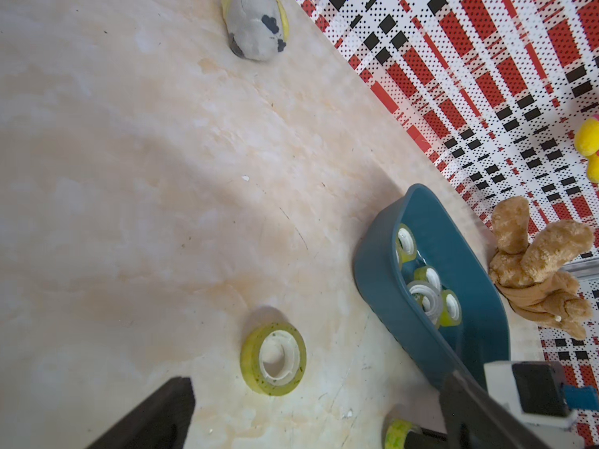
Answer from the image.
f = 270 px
Is the tape roll @ (x=273, y=354) beyond where the jaws end up after a 220 millimetres advance along their pointing direction?
=> no
Q: lateral offset of the tape roll @ (x=273, y=354) from the end effector's fingertips. I need it in mm.
=> left: 33 millimetres
